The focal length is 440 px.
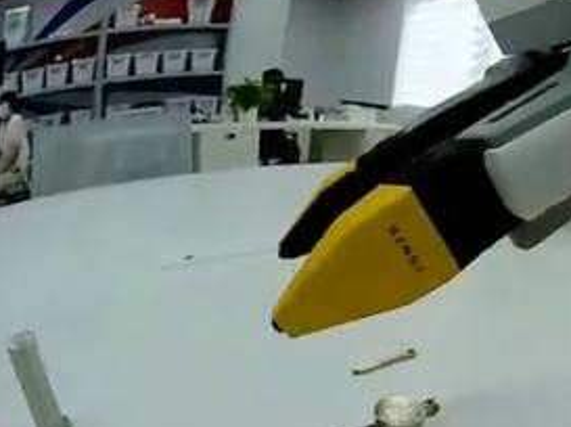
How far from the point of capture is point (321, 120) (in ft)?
11.358

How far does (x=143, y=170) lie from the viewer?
107.0 centimetres

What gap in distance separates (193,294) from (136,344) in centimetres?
9.3

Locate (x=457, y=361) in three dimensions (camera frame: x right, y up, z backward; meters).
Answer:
(0.121, -0.105, -0.287)

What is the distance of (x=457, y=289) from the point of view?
16.09 inches

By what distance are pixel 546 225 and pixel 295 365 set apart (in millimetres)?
214

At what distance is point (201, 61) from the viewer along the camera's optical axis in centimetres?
480.8

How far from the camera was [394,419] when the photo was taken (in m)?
0.146

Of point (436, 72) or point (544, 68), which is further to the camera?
point (436, 72)

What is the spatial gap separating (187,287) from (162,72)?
187.09 inches

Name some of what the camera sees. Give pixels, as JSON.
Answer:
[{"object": "bare pin", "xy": [38, 386]}]

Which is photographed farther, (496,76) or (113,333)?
(113,333)

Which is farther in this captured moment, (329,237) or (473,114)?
(473,114)

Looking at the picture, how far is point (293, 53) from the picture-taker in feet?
17.011

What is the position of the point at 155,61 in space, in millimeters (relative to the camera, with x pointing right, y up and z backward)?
(-1538, 1698, -4632)

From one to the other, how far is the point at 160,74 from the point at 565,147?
5077mm

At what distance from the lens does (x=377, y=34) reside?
4.453m

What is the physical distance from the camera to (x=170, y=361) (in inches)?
11.96
